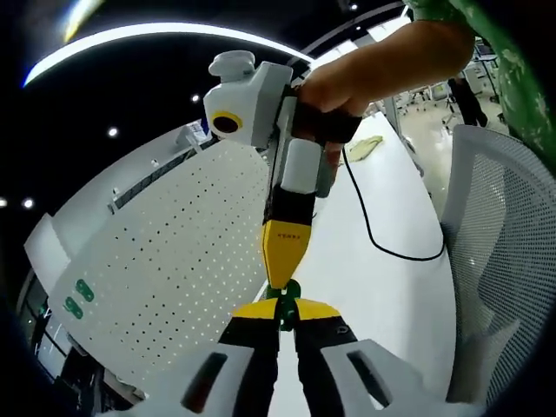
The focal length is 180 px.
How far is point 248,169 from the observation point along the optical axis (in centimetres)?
52.7

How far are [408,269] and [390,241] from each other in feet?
0.27

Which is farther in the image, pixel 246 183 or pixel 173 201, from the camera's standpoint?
pixel 246 183

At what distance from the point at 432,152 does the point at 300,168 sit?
257.3cm

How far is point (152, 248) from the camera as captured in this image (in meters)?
0.29

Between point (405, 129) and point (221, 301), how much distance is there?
3.87 meters

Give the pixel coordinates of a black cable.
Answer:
(373,241)

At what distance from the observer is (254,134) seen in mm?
151

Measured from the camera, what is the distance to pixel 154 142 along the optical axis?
2466 millimetres

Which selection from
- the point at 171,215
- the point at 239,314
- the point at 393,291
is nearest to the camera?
the point at 239,314

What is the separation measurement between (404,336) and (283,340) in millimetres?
208

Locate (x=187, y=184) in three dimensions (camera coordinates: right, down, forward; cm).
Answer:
(-21.8, -6.4, 37.6)

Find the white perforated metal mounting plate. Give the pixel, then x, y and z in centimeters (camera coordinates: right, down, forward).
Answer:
[165, 261], at (-23.0, 9.5, 29.8)

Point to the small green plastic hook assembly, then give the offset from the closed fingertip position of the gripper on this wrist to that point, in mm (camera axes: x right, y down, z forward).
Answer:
(285, 294), offset (4, 7, -3)

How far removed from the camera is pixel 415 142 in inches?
83.72

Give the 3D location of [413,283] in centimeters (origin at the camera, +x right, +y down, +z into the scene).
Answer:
(19.6, 10.6, 20.8)

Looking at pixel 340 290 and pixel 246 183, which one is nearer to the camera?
pixel 340 290

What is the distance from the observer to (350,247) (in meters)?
0.38

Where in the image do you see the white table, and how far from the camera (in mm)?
(382, 295), 234 mm

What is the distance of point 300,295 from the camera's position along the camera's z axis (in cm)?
12.1

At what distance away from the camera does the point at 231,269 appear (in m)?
0.40
